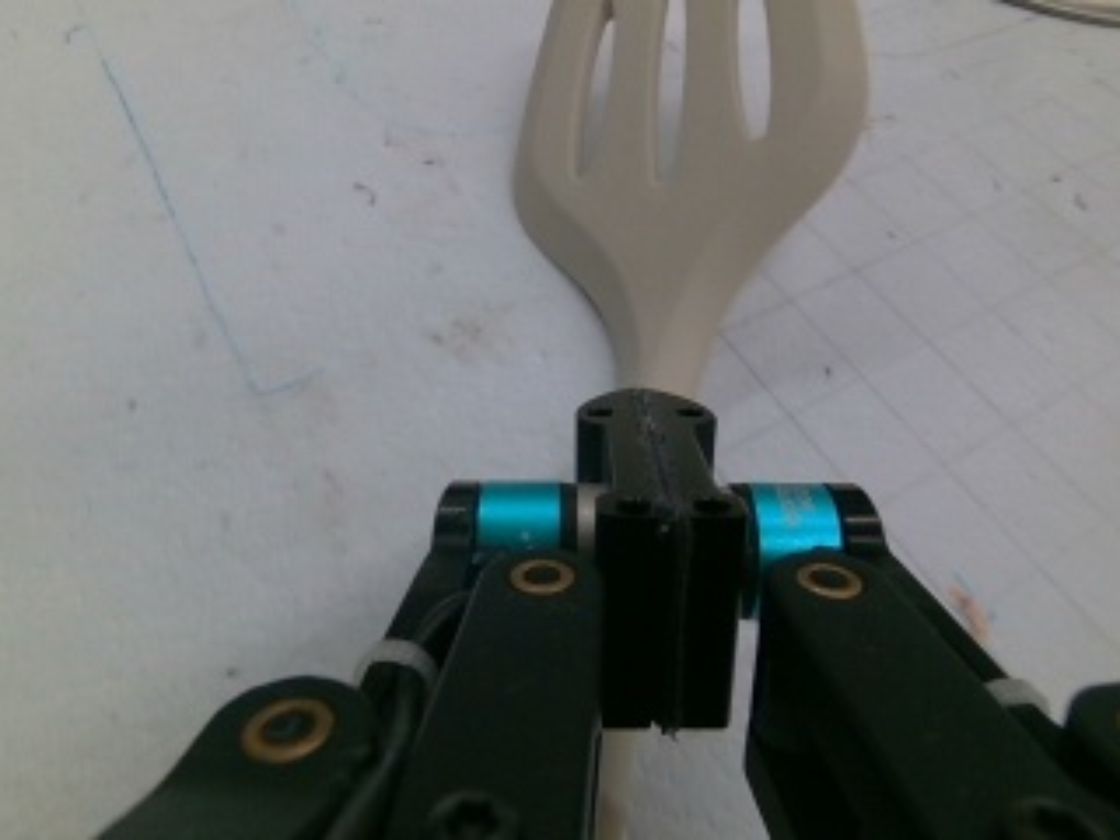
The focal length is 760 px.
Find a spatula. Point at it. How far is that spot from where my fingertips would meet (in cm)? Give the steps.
Where the fingertips would meet: pixel (628, 470), depth ~ 11.4 cm
Spatula: pixel (659, 239), depth ~ 16.2 cm
Ahead = object depth - fingertip depth = 16.2 - 11.4 = 4.8 cm
Right of the fingertips ~ 1.1 cm
Down from the fingertips ~ -4.6 cm
Distance = sqrt(ahead**2 + right**2 + down**2) = sqrt(4.8**2 + 1.1**2 + (-4.6)**2) = 6.7 cm
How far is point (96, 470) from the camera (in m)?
0.137
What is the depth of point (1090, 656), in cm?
12.7
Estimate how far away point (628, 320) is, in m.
0.159
